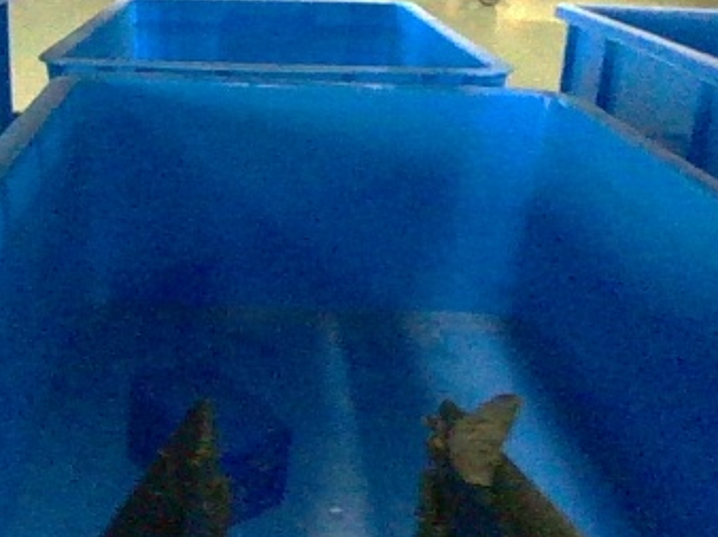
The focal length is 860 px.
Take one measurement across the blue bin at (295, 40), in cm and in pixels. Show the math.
True size: about 32.4 cm
Endpoints: (69, 36), (477, 44)
Size in pixels = sqrt((477 - 69)^2 + (44 - 36)^2) = 408 px
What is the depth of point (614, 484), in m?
0.422
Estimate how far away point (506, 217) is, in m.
0.557
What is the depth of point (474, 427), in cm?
9.2
